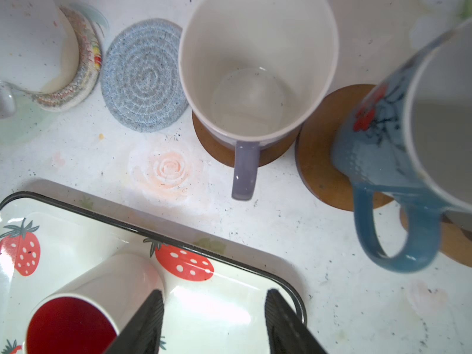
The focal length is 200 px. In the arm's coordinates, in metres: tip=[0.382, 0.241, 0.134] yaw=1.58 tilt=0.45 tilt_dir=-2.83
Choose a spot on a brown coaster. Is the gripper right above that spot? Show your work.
Brown coaster: at (319, 159)
Spot straight below the gripper: (227, 233)
Gap right in the image ≈ 0.089 m
Gap up in the image ≈ 0.071 m
Image right, in the arm's axes = (cos(yaw), sin(yaw)) = (cos(1.58), sin(1.58)) = (-0.009, 1.000)
Image up, in the arm's axes = (-sin(yaw), cos(yaw)) = (-1.000, -0.009)
Move = gap right * image right + gap up * image up = 0.089 * (-0.009, 1.000) + 0.071 * (-1.000, -0.009) = (-0.072, 0.088) m
New position = tip + move = (0.382, 0.241) + (-0.072, 0.088) = (0.310, 0.329) m
Distance to move = sqrt((-0.072)^2 + 0.088^2) = 0.114 m
Lined up (within 0.02 m)? 0.114 >= 0.02, so no
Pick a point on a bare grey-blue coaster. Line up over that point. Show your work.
Bare grey-blue coaster: at (142, 77)
Spot straight below the gripper: (227, 233)
Gap right in the image ≈ -0.091 m
Gap up in the image ≈ 0.156 m
Image right, in the arm's axes = (cos(yaw), sin(yaw)) = (cos(1.58), sin(1.58)) = (-0.009, 1.000)
Image up, in the arm's axes = (-sin(yaw), cos(yaw)) = (-1.000, -0.009)
Move = gap right * image right + gap up * image up = -0.091 * (-0.009, 1.000) + 0.156 * (-1.000, -0.009) = (-0.155, -0.092) m
New position = tip + move = (0.382, 0.241) + (-0.155, -0.092) = (0.227, 0.149) m
Distance to move = sqrt((-0.155)^2 + (-0.092)^2) = 0.180 m
Already lined up (within 0.02 m)? 0.180 >= 0.02, so no
